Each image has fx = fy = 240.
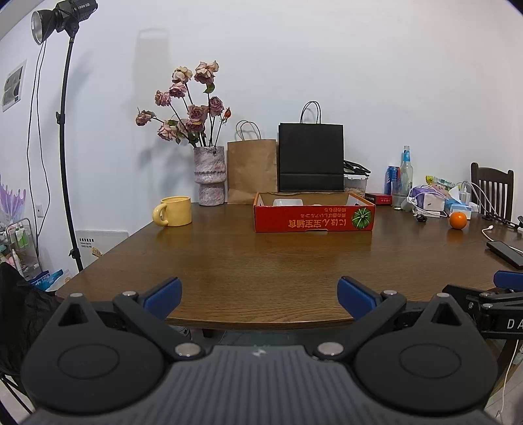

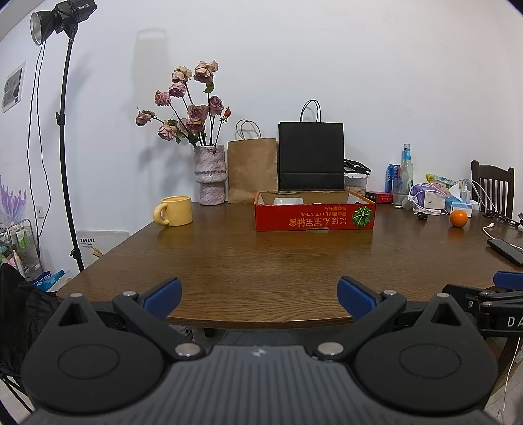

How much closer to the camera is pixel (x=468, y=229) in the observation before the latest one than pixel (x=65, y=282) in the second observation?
606 millimetres
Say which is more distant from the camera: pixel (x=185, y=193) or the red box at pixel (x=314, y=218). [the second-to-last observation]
pixel (x=185, y=193)
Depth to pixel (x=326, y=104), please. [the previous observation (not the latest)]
~946 millimetres
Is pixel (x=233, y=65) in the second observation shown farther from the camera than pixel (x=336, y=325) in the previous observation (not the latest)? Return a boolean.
true
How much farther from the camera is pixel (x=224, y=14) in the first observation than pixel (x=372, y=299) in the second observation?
747 millimetres
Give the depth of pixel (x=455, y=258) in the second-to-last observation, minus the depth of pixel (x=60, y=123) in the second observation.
-258 millimetres
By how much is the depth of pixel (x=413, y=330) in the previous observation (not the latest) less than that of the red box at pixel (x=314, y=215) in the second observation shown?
555 millimetres
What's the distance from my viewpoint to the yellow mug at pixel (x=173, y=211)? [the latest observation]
~687 millimetres
